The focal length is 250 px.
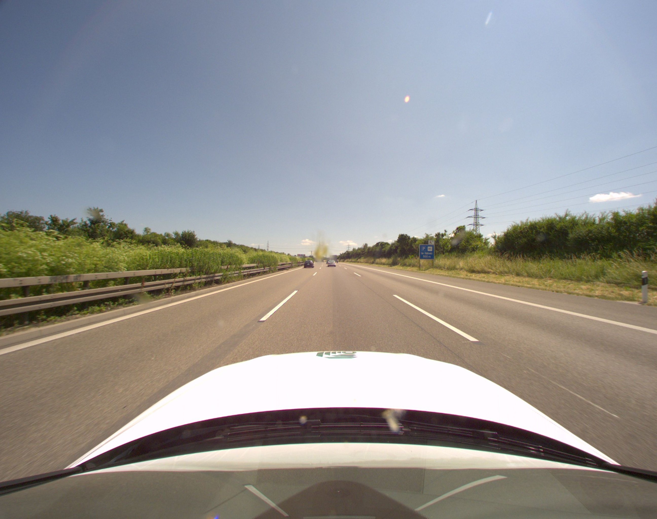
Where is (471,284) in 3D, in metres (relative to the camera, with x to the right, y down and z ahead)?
(8.16, 1.56, 14.54)

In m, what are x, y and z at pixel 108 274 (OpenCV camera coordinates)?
(-6.85, 0.48, 7.51)

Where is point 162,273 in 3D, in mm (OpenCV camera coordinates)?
(-6833, 598, 9863)

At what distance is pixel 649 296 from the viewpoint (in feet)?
31.9

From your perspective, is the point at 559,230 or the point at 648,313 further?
the point at 559,230

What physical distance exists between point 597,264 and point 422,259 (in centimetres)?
2021

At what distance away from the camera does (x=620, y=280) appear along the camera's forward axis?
454 inches

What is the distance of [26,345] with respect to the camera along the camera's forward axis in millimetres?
4594

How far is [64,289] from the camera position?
642 centimetres

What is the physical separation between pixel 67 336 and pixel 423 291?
39.1 ft

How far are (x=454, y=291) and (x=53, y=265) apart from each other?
1392 cm

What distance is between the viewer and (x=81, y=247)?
6773mm

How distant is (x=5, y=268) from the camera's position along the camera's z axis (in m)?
5.12

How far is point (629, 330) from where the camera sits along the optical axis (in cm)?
513

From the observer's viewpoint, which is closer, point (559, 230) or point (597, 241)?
point (597, 241)

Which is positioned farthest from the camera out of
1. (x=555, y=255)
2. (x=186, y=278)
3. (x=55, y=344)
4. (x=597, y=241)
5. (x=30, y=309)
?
(x=555, y=255)

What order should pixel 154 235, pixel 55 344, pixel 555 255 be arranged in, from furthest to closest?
pixel 154 235, pixel 555 255, pixel 55 344

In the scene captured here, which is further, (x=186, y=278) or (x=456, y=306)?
(x=186, y=278)

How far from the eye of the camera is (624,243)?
13606mm

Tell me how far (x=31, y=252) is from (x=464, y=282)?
18.6 metres

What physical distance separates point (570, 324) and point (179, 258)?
44.3 ft

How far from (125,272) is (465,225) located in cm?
3670

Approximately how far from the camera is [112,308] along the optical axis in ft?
23.9
